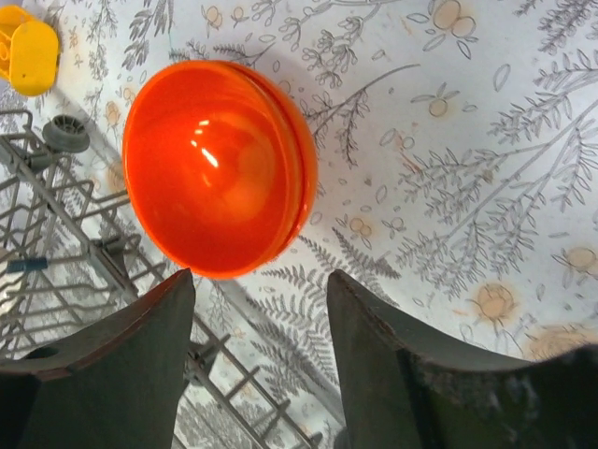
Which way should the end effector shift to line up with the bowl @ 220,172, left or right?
Left.
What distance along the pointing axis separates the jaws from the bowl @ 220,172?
10.2 centimeters.
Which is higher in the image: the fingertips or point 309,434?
The fingertips.
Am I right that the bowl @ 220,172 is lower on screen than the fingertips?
No.
